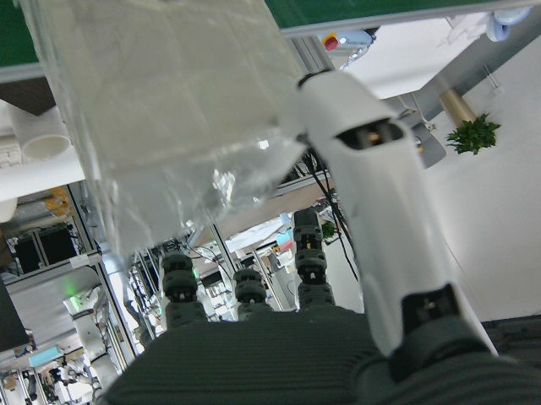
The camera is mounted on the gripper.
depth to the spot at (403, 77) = 153.1 cm
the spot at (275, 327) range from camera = 14.9 cm
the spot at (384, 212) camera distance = 12.9 cm
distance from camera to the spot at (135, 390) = 12.0 cm
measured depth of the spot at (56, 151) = 75.1 cm
